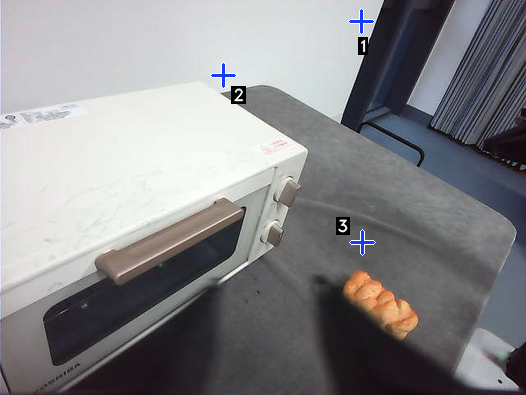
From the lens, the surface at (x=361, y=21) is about 147.7 cm away.
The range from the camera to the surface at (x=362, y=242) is 68.2 cm.
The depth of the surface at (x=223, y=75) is 103.2 cm.
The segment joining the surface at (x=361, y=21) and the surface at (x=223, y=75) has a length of 75.2 cm.
